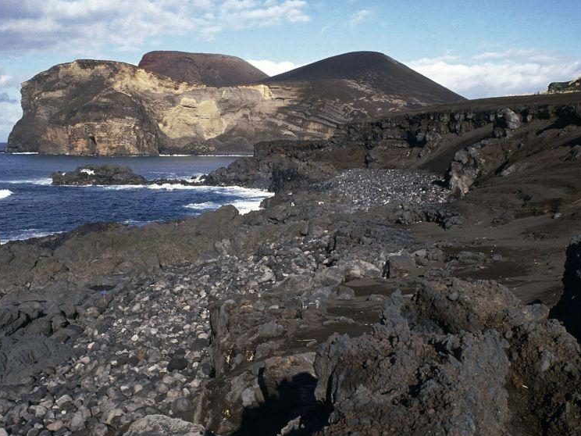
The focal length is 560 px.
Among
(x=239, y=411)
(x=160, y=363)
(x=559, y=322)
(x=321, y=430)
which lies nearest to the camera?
(x=321, y=430)

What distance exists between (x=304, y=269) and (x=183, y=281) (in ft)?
8.67

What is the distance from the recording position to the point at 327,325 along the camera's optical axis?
7.36 meters

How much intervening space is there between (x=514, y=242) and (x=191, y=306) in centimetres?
690

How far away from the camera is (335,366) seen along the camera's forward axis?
338 centimetres

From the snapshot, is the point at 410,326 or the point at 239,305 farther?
the point at 239,305

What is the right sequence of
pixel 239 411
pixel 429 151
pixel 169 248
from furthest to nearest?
pixel 429 151 > pixel 169 248 > pixel 239 411

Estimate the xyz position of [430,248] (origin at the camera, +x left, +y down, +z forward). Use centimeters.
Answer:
(-295, 65, 1162)

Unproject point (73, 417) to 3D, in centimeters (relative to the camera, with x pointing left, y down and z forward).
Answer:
(260, 240, 678)

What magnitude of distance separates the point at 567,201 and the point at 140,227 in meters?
12.4

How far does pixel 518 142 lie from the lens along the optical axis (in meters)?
23.2

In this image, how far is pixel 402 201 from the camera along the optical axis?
784 inches

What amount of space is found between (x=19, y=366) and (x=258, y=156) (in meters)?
39.0

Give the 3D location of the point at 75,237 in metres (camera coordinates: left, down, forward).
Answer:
(6.85, 0.62, 18.16)

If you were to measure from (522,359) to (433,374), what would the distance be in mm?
846

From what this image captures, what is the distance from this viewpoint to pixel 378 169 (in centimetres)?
3272

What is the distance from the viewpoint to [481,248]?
11721mm

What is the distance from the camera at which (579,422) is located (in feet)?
9.45

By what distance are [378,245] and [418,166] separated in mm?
18356

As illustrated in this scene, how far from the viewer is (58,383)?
7.90 metres

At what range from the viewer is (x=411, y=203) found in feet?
64.2

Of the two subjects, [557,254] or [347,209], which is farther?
[347,209]

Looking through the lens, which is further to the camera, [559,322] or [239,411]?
[239,411]
